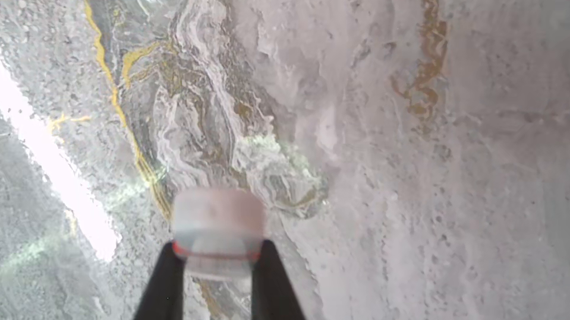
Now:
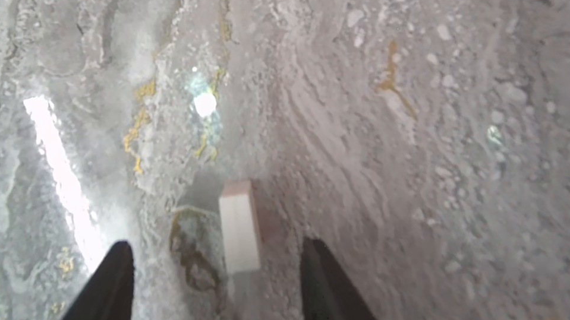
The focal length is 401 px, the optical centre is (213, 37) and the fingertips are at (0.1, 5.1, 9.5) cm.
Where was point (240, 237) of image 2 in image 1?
out of view
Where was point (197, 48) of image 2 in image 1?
out of view
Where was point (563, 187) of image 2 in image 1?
[63, 42]
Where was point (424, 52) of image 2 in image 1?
out of view
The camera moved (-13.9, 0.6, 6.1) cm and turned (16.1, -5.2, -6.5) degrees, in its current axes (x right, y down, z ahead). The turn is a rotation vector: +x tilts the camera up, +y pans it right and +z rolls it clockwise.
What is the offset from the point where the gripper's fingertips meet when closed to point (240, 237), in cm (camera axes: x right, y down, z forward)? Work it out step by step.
Match in image 1: out of view, so can't triangulate
Depth ≈ 9.4 cm
Right of the camera ≈ 0.6 cm
Down from the camera ≈ 4.4 cm
From the fingertips = (right, down, depth) − fingertips = (0.6, 4.4, 9.4) − (0.1, 5.1, 9.5) = (0.5, -0.7, -0.1) cm
Between the fingers? yes
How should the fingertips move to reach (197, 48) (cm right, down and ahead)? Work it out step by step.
Match in image 1: out of view, so can't triangulate
Depth ≈ 11.9 cm
Right of the camera = (x − centre x) × depth / focal length = (197 − 213) × 11.9 / 401 = -0.5 cm
Down from the camera = (y − centre y) × depth / focal length = (48 − 37) × 11.9 / 401 = 0.3 cm
From the fingertips = (right, down, depth) − fingertips = (-0.5, 0.3, 11.9) − (0.1, 5.1, 9.5) = (-0.6, -4.8, 2.4) cm
Between the fingers? no
